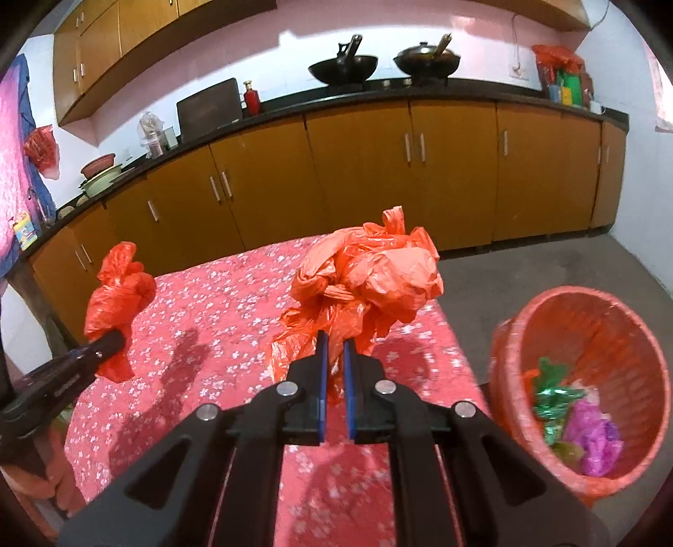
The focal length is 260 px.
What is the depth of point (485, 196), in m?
0.930
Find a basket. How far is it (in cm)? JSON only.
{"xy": [526, 337], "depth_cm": 23.2}
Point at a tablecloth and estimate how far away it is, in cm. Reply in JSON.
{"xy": [210, 320], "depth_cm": 33.3}
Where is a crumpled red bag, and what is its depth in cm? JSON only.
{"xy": [370, 278], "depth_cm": 11.6}
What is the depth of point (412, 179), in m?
0.911
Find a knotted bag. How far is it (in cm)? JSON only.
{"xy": [116, 299], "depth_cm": 15.8}
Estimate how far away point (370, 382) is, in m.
0.084
